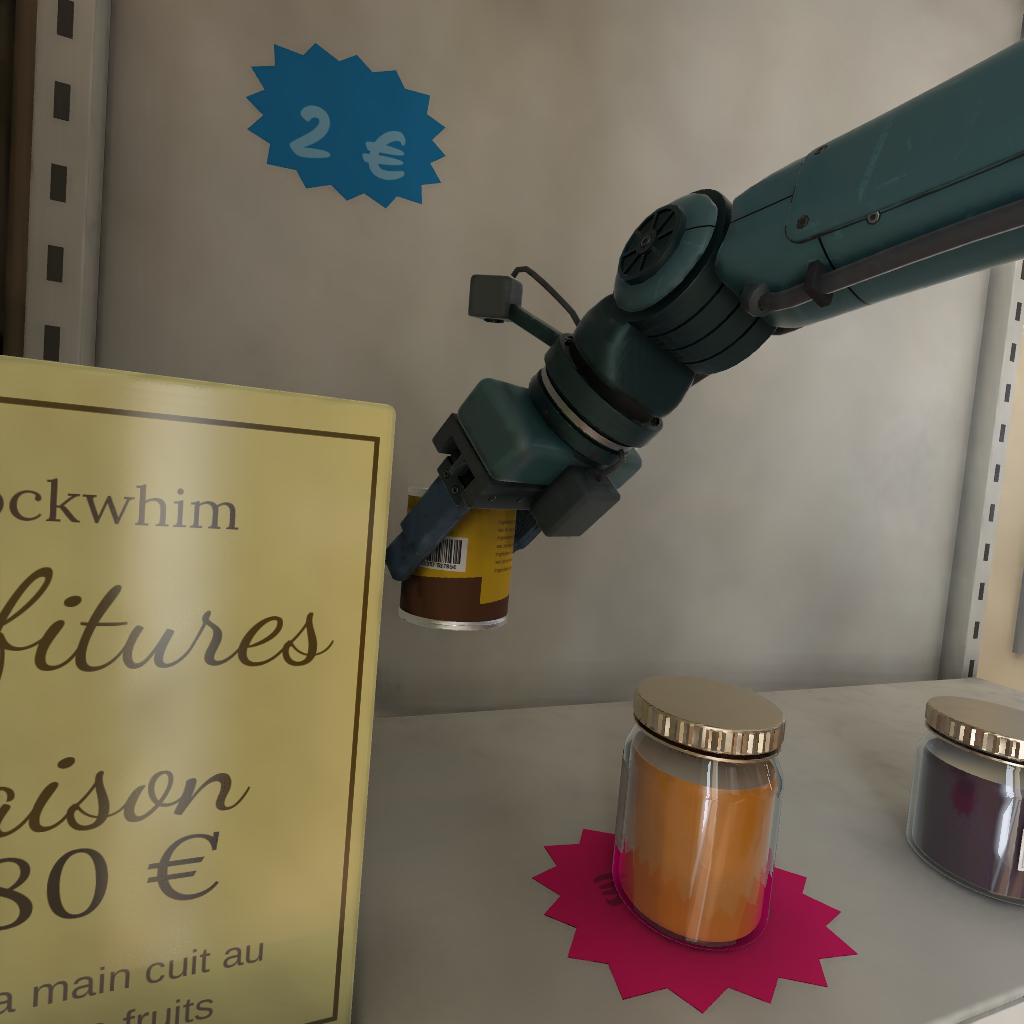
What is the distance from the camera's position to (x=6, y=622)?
0.499 ft

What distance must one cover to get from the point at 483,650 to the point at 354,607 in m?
0.347

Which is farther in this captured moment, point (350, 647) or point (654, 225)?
point (654, 225)

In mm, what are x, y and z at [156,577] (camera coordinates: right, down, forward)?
(-102, 19, 164)

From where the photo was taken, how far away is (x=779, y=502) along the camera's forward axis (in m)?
0.627

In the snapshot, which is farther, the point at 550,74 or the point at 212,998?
the point at 550,74

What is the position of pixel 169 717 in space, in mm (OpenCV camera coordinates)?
(-101, 61, 168)

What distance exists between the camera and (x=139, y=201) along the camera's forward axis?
0.397 m

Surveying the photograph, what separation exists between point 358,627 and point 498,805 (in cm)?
22.0

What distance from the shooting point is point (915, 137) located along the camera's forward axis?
16.4 centimetres

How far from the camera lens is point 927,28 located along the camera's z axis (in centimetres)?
64.8

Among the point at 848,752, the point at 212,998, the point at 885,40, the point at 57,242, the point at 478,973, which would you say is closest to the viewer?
the point at 212,998

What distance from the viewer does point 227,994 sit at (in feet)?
0.591

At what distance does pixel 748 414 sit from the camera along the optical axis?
60.2cm

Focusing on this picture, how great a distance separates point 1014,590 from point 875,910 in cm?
78.2

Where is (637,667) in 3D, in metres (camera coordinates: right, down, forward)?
(0.128, 0.158, 0.578)

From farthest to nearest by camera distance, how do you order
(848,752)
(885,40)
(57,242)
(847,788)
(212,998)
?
(885,40)
(848,752)
(847,788)
(57,242)
(212,998)

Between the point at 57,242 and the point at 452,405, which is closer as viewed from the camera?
the point at 57,242

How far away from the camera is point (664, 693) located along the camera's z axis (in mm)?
280

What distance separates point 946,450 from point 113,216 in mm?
895

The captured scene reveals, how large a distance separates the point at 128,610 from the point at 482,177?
0.454 meters

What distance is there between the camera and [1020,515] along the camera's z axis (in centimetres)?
82.1

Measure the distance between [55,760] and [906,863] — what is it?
413mm
